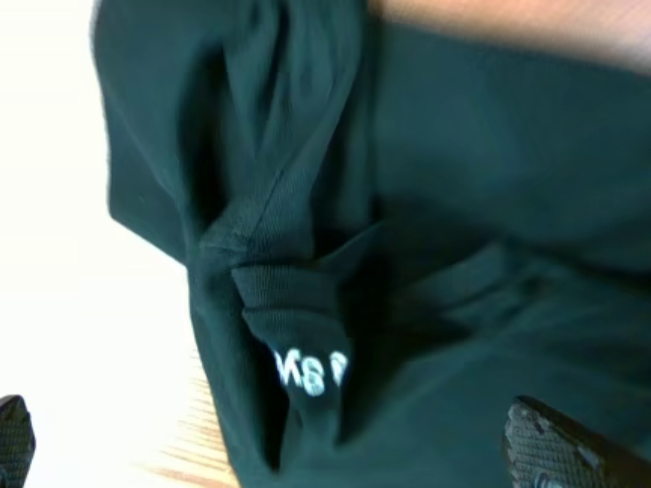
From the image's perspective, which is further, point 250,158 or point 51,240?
point 51,240

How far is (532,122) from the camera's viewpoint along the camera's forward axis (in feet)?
0.66

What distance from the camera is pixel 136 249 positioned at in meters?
0.23

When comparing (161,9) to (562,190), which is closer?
(161,9)

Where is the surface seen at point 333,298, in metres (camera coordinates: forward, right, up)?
(0.230, 0.003, -0.026)

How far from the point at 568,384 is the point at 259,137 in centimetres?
20.9

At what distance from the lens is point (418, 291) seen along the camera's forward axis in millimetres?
246

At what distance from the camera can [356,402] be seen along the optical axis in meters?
0.26

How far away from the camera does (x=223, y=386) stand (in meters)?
0.26

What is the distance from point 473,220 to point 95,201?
175 mm

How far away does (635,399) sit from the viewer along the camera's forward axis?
0.28 m

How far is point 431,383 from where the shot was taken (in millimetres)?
264

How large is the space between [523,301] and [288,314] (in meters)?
0.11

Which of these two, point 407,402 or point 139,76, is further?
point 407,402

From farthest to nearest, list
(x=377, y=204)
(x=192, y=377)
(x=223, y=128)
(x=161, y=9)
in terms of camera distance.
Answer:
(x=192, y=377) → (x=377, y=204) → (x=223, y=128) → (x=161, y=9)

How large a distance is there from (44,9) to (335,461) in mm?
267

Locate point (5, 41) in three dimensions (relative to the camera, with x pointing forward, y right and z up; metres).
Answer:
(0.188, -0.132, 0.084)

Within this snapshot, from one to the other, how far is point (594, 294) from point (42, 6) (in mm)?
273

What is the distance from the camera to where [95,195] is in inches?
8.69

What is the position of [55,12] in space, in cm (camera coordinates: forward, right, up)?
(18.4, -10.8, 9.2)

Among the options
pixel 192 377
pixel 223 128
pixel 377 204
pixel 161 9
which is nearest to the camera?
pixel 161 9

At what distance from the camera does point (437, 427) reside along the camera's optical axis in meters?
0.28

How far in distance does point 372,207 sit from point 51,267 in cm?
16.6
